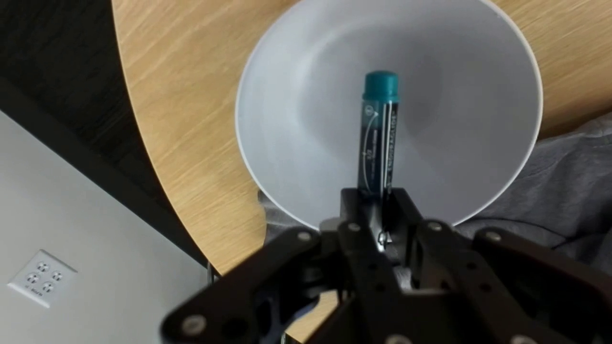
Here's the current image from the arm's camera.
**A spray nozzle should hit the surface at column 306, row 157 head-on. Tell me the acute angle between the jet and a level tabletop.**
roughly 25°

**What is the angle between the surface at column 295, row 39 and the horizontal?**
roughly 66°

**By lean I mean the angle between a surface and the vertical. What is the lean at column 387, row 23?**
roughly 69°

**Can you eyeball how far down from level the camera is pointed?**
roughly 53°

